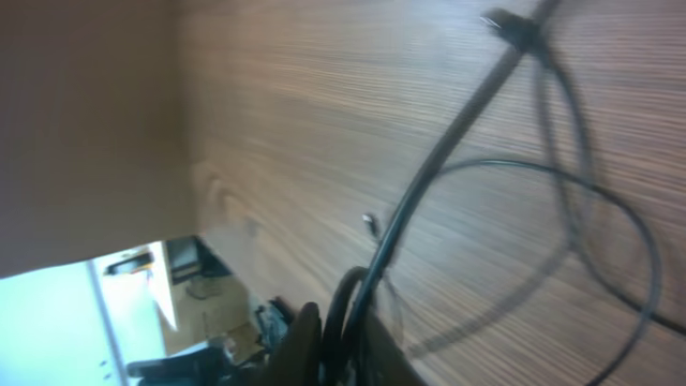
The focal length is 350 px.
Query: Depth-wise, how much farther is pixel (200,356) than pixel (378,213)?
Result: 1954 mm
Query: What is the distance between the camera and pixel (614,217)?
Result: 210 mm
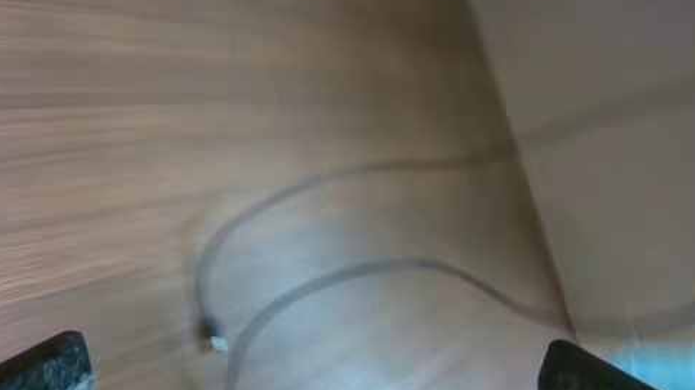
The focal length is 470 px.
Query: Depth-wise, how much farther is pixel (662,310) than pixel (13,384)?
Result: 793 mm
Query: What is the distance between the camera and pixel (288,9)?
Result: 614 mm
